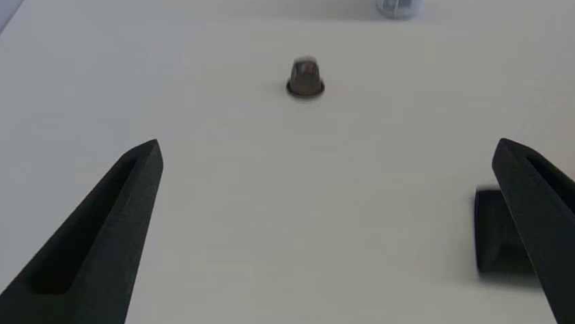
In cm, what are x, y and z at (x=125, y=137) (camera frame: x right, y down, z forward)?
(-13.6, -2.1, 37.5)

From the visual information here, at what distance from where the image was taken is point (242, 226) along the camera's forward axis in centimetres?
32.0

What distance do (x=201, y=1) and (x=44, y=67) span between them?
17.9cm

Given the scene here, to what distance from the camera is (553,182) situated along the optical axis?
0.097 meters

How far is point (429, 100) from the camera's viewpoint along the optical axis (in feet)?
1.307

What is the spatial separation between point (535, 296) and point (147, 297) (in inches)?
10.07

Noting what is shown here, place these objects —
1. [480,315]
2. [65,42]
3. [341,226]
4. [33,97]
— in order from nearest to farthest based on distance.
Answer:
[480,315] → [341,226] → [33,97] → [65,42]

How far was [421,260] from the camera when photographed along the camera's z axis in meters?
0.301

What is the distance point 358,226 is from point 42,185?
24.5 centimetres

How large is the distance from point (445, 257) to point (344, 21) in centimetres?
28.2

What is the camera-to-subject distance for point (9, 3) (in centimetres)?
48.5

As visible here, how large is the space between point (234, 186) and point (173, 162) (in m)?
0.057

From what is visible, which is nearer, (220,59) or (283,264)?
(283,264)

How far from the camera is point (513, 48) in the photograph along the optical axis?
1.462ft

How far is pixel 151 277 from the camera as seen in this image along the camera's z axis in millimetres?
296

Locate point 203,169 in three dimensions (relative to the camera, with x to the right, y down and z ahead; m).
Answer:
(-0.066, 0.006, 0.353)

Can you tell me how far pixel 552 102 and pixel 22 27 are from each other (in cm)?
53.5

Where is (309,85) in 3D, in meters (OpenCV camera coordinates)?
(0.020, -0.068, 0.394)

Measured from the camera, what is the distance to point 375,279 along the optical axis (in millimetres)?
293

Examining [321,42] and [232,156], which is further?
[321,42]

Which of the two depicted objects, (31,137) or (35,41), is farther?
(35,41)

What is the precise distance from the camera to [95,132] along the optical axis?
14.93 inches

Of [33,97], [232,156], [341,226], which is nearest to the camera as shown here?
[341,226]
